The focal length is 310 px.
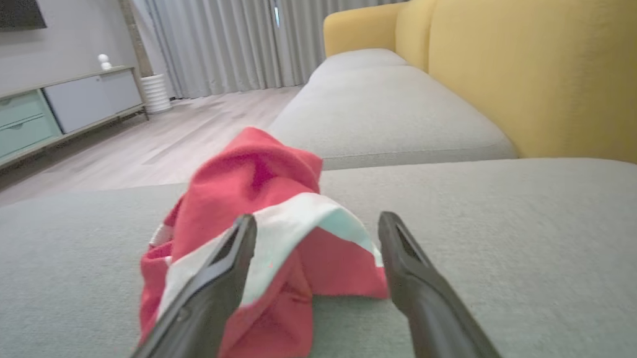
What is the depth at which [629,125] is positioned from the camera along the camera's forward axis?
469 millimetres

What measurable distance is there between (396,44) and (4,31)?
2752 mm

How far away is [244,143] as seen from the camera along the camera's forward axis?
16.6 cm

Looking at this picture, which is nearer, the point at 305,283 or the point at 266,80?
the point at 305,283

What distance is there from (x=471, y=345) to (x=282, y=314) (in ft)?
0.431

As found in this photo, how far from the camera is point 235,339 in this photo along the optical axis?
0.161 meters

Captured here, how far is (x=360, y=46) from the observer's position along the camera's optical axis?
265.1cm

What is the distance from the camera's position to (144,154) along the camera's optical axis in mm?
1938

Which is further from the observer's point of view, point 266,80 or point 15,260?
point 266,80

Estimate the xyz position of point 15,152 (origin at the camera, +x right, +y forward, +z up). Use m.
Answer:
(-1.804, 1.736, 0.161)

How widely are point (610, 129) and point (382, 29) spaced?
2.362 m

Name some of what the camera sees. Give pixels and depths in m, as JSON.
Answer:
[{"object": "TV cabinet", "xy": [9, 117], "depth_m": 1.719}, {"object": "garment", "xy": [250, 197], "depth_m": 0.154}]

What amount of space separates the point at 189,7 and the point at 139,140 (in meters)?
1.998

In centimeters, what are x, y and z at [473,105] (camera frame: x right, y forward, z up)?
(42.7, 86.2, 20.2)

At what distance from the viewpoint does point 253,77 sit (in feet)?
12.208

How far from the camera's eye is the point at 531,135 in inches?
22.80

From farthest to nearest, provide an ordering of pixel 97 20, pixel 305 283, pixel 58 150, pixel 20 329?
pixel 97 20 > pixel 58 150 > pixel 20 329 > pixel 305 283

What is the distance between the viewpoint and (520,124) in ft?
1.996
